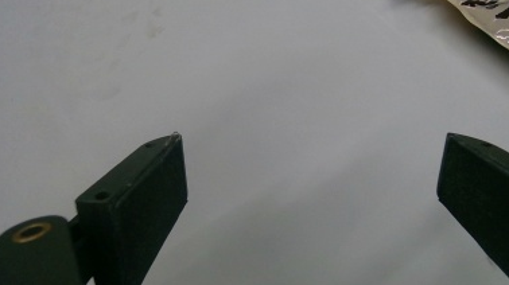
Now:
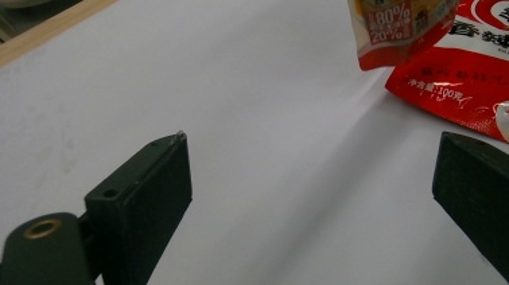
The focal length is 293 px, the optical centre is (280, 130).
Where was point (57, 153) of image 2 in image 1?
[143, 19]
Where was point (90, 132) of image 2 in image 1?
[181, 4]
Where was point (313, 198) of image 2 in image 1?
[452, 105]
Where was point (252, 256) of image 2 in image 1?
[369, 153]
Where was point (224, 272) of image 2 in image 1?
[332, 164]
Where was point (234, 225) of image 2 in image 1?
[347, 117]
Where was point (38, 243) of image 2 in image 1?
on the gripper
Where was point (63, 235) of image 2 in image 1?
on the gripper
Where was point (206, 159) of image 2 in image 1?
[314, 46]
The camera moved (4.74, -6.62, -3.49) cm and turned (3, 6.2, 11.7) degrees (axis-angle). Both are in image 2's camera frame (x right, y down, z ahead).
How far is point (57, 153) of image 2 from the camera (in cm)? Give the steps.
Same point in image 1: (143, 19)
Lens distortion: small
Corrected for the turn = (143, 19) rotated by (-3, -6.2, -11.7) degrees = (85, 64)
Disparity in y = 64 - 153 = -89 px
Pixels from centre = 64 - 130 = -66 px
Depth = (focal length * move down - pixels from centre * move ahead) / disparity = (293 * (-6.62) - (-66) * (-3.49)) / (-89) = (-1939.66 - 230.34) / (-89) = -2170 / (-89) = 24.4 cm
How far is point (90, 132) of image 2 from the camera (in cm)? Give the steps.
Same point in image 1: (181, 4)
Lens distortion: small
Corrected for the turn = (181, 4) rotated by (-3, -6.2, -11.7) degrees = (124, 43)
Disparity in y = 43 - 132 = -89 px
Pixels from centre = 43 - 130 = -87 px
Depth = (focal length * move down - pixels from centre * move ahead) / disparity = (293 * (-6.62) - (-87) * (-3.49)) / (-89) = (-1939.66 - 303.63) / (-89) = -2243.29 / (-89) = 25.2 cm
